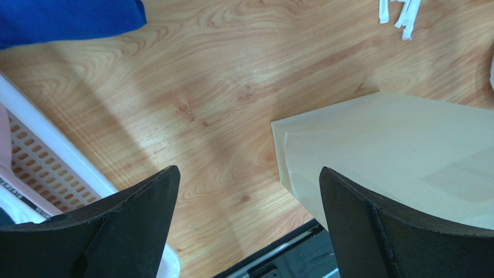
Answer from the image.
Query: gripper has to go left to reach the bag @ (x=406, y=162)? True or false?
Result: False.
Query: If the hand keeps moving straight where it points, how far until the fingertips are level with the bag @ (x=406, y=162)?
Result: About 5.0 cm.
